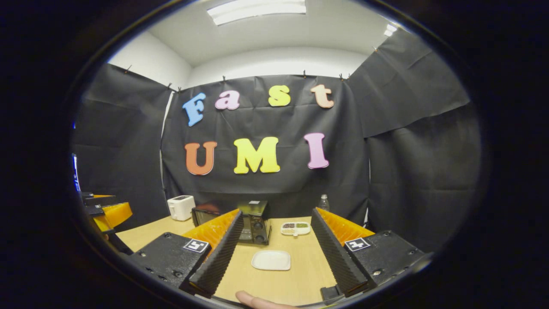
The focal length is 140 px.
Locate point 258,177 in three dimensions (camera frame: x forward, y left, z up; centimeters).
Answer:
(103.0, 12.7, -17.1)

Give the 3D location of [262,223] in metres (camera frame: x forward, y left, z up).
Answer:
(0.506, 0.053, -0.314)

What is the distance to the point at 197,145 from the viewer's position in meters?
1.05

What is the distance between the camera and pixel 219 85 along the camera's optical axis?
43.73 inches

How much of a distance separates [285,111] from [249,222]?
978 mm

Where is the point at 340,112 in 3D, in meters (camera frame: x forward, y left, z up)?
(1.055, -0.574, 0.447)

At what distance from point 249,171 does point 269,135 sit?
1.197 feet

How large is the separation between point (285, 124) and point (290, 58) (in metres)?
1.13

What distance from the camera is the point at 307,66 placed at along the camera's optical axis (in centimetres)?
124.7

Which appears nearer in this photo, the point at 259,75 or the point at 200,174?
the point at 200,174

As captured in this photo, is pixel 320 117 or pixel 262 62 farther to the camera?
pixel 262 62

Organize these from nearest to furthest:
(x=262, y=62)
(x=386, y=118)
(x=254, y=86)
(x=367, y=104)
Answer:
(x=386, y=118) < (x=367, y=104) < (x=254, y=86) < (x=262, y=62)

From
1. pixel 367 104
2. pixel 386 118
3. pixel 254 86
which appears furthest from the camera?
pixel 254 86

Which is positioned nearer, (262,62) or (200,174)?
(200,174)

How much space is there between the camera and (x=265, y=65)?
4.141ft

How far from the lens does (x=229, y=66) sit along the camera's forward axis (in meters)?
1.27

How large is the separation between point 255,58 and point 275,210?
1.96 meters

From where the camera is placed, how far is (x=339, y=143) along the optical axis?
104.5cm

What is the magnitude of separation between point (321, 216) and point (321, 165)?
0.93 meters

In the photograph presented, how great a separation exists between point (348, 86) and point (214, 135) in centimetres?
142.4

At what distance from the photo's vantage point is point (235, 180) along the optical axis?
102.6 cm

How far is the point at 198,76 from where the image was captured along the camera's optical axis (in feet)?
4.17

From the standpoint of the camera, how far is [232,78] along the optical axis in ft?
3.73
